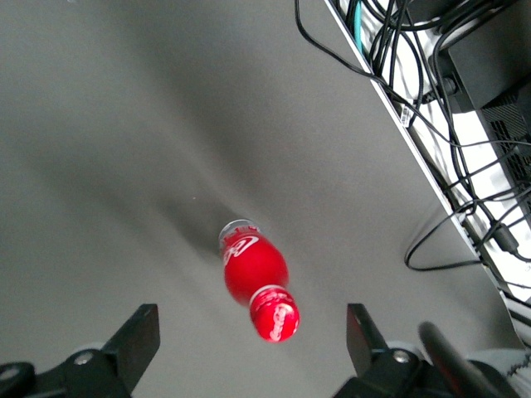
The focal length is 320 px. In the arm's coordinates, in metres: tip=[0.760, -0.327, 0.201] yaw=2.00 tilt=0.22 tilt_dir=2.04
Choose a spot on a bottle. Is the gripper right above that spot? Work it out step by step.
Bottle: pixel (255, 269)
Where the gripper would land: (229, 252)
Gap right in the image ≈ 0.015 m
Gap up in the image ≈ -0.005 m
Image right, in the arm's axes = (cos(yaw), sin(yaw)) = (cos(2.00), sin(2.00)) = (-0.416, 0.909)
Image up, in the arm's axes = (-sin(yaw), cos(yaw)) = (-0.909, -0.416)
Move = gap right × image right + gap up × image up = 0.015 × (-0.416, 0.909) + (-0.005) × (-0.909, -0.416) = (-0.002, 0.016) m
Target = tip + move = (0.760, -0.327) + (-0.002, 0.016) = (0.758, -0.311) m
Length of the move = √((-0.002)² + 0.016²) = 0.016 m
Lined up (within 0.02 m)? 0.016 < 0.02, so yes
